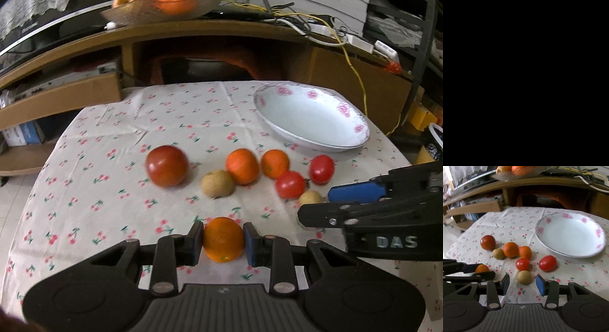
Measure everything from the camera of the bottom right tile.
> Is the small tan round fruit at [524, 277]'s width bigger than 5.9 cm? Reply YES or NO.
NO.
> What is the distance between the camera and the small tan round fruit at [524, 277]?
16.8 cm.
